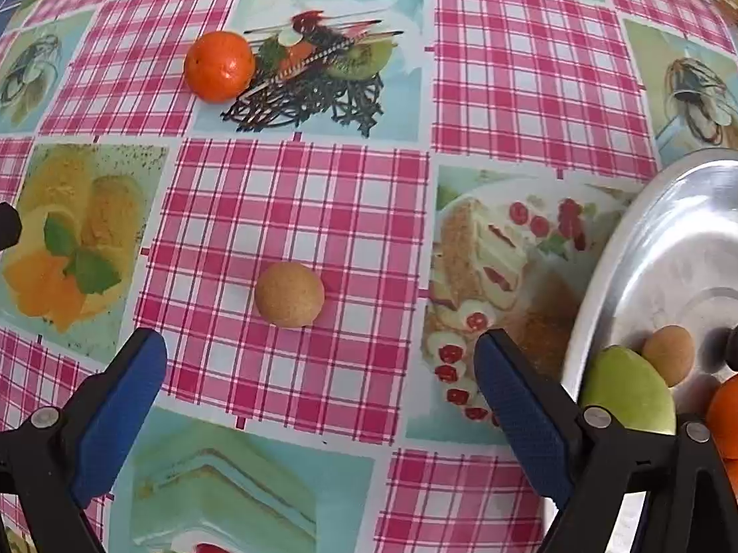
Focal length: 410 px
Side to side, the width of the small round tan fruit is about 1.0 inches.
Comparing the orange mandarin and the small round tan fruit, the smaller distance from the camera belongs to the small round tan fruit.
